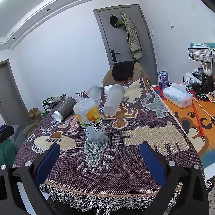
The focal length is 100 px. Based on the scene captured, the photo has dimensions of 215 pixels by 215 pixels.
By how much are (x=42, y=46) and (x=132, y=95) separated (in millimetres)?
2225

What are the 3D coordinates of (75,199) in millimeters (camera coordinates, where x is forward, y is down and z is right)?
(150, 206, -68)

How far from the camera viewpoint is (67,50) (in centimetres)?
167.1

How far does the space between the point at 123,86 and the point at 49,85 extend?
1977mm

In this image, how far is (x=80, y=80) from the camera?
1969 mm

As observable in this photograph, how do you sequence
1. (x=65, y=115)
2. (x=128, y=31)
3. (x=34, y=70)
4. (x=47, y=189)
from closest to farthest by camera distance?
1. (x=47, y=189)
2. (x=65, y=115)
3. (x=128, y=31)
4. (x=34, y=70)

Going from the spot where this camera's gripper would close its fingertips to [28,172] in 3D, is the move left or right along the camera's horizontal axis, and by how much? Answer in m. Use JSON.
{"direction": "left", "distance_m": 0.050}

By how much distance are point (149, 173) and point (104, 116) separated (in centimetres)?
30.9

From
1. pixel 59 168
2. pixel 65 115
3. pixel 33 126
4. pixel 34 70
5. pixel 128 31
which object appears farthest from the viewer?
pixel 33 126

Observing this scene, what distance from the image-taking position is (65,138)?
0.355 metres

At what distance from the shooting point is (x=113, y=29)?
4.796 ft

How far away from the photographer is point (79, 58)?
1.755 metres

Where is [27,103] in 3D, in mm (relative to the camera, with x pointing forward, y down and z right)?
(2245, -153, -2261)

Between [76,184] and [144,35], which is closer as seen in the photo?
[76,184]

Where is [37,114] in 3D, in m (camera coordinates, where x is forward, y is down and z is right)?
(2.273, 0.167, -1.885)

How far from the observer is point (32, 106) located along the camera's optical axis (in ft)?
7.527

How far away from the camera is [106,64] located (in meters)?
1.803

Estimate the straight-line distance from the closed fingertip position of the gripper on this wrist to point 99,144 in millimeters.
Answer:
191

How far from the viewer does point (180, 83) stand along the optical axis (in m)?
0.602

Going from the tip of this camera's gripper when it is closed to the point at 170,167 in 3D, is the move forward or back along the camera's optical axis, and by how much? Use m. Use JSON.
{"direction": "back", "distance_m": 0.068}

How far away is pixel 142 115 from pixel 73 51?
1.889 meters

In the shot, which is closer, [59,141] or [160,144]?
[160,144]

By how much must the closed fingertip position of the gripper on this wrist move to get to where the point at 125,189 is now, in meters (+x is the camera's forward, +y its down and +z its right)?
(0.035, 0.128, 0.051)

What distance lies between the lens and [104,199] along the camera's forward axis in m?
0.147

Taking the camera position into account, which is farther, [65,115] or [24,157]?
[65,115]

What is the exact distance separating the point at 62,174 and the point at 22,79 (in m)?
2.838

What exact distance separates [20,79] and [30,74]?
45.0cm
